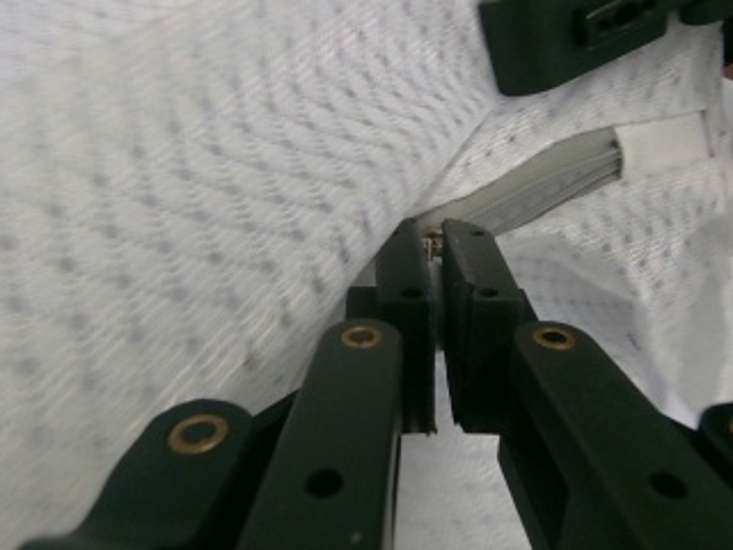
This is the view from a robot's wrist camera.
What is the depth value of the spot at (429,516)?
11.6 cm
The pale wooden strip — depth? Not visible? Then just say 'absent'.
absent
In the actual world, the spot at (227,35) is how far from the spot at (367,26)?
3.9 cm
